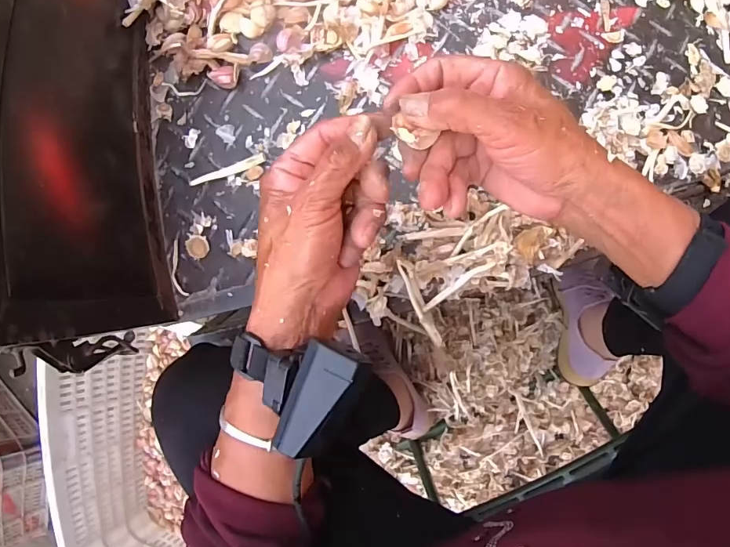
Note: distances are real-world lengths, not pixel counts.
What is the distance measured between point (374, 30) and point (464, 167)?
0.688ft

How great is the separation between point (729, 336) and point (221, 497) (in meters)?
0.333

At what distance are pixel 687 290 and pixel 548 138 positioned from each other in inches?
5.02

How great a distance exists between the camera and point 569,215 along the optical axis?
0.264 meters

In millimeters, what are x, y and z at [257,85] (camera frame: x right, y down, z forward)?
(-109, -171, 429)

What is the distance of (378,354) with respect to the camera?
0.723m

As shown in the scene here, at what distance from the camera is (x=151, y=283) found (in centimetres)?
41.2

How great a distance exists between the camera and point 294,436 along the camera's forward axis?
254 millimetres

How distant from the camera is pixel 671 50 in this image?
1.208ft

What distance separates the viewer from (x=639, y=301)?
0.286 m

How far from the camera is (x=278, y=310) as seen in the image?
0.275 meters

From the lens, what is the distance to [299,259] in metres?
0.270

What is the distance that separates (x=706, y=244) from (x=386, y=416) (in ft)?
1.604

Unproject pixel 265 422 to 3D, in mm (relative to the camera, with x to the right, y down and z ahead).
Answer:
(-63, 90, 280)

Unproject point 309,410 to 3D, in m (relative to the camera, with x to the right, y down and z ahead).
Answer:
(-0.032, 0.073, 0.254)

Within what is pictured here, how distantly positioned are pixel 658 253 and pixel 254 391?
25.2 cm

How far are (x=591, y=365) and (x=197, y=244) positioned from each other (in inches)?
20.94

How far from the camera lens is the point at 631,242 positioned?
25.0 cm
